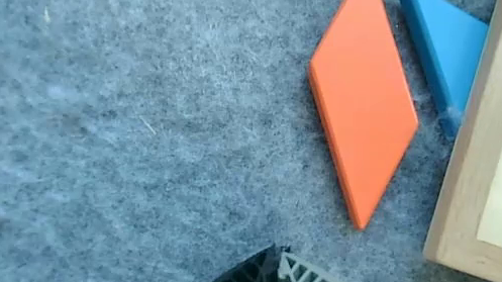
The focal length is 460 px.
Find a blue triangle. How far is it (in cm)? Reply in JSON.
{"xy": [445, 45], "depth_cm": 13.0}
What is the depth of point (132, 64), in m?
0.128
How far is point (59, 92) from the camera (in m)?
0.126
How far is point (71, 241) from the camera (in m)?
0.125
